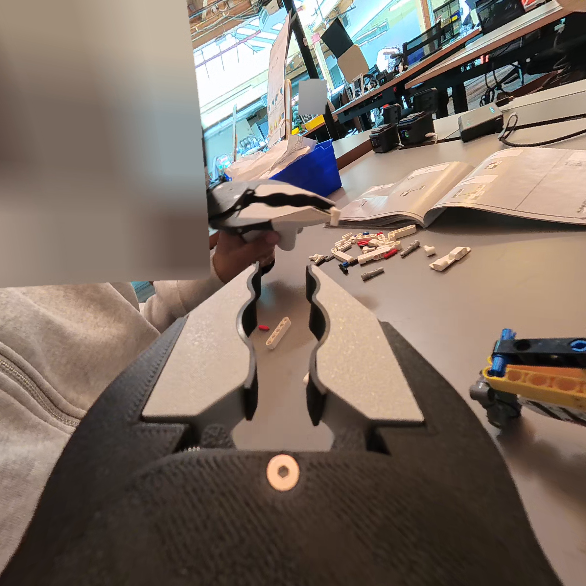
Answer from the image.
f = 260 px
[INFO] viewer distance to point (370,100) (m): 2.441
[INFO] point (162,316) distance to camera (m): 0.367
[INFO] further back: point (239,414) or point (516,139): point (516,139)
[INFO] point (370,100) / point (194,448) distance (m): 3.074
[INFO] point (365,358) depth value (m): 0.079
